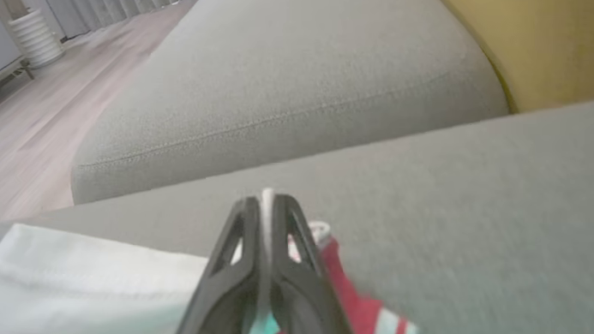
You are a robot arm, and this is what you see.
Say the depth of the surface at <489, 101>.
A: 3.4 inches
B: 5.9 inches
C: 18.2 inches
D: 10.4 inches
C
Need depth of the surface at <339, 199> from the camera.
A: 10.1 inches
B: 24.6 inches
C: 15.7 inches
D: 6.5 inches
A
Estimate the camera's range to the surface at <21, 86>.
A: 61.6 inches
B: 106.3 inches
C: 20.7 inches
D: 35.7 inches
B
camera to the surface at <12, 101> longer than camera to the surface at <351, 177>?
A: No
B: Yes
B
Please compute the straight-line distance between the surface at <339, 199> and the surface at <21, 86>.
A: 172.9 inches
B: 123.5 inches
B
does the surface at <131, 28> sit further than 50 inches away from the lens
A: Yes
B: No
A
